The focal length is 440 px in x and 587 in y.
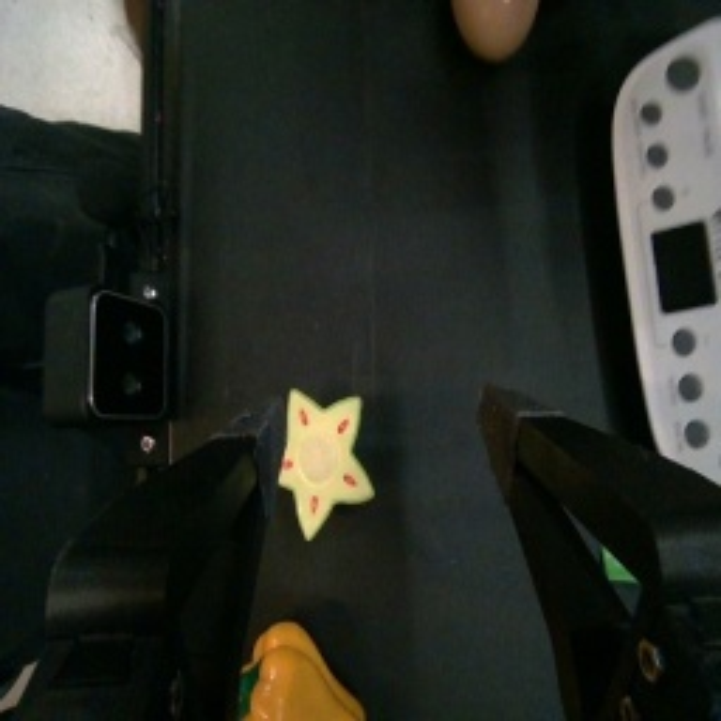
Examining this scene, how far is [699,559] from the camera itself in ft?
0.20

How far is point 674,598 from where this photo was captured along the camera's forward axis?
0.06 metres

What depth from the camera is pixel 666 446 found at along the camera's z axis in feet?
0.68

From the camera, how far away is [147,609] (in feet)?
0.19

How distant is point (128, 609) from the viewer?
59mm

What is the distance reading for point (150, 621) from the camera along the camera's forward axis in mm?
59

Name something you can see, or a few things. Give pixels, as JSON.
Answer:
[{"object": "pale yellow star-shaped toy fruit", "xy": [319, 460]}]

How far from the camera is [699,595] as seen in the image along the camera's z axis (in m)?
0.06

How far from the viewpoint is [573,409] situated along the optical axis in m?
0.24
